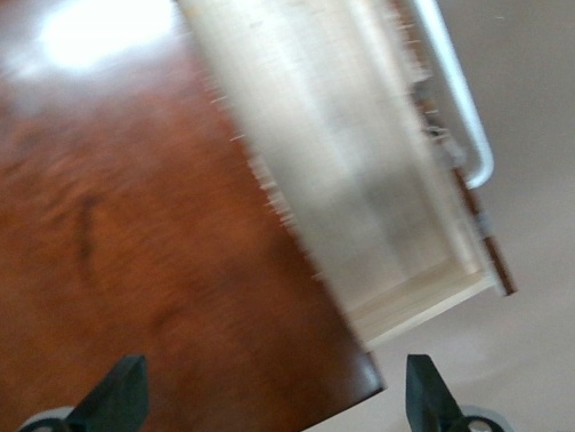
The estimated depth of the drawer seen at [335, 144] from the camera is 352 millimetres.
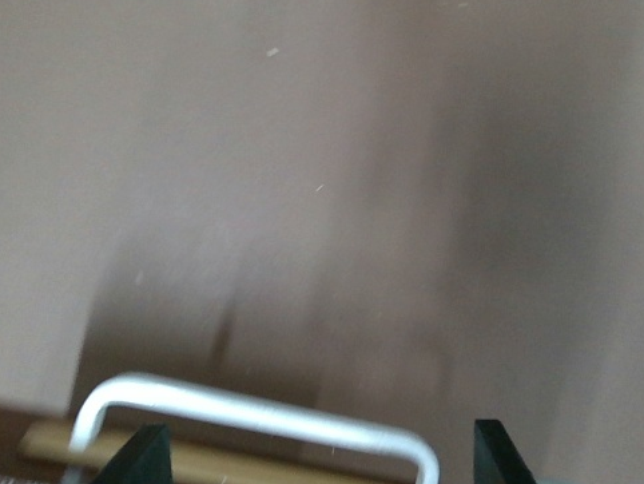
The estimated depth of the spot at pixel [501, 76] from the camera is 383 millimetres.
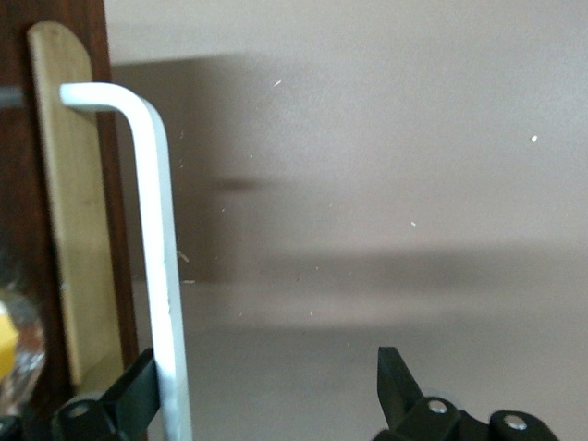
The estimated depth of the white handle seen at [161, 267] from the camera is 131 millimetres.
